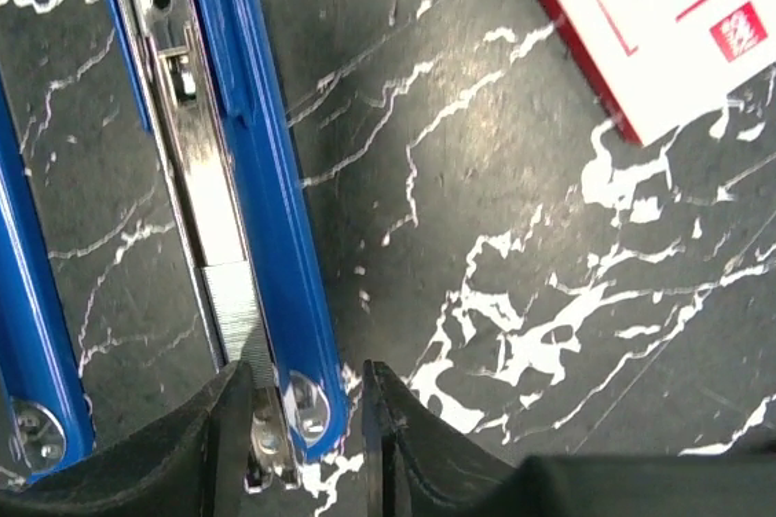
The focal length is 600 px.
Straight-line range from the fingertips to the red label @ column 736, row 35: five inches.
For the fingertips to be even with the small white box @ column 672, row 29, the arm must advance two inches.
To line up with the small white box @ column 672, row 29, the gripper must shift right.
